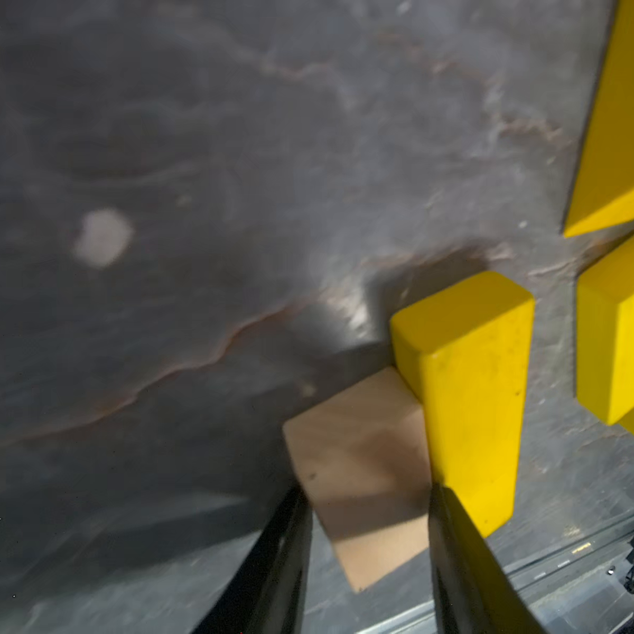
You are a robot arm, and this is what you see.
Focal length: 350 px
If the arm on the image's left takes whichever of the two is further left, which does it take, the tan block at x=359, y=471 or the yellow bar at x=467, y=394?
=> the tan block
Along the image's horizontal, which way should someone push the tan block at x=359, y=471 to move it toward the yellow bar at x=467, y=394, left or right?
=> right
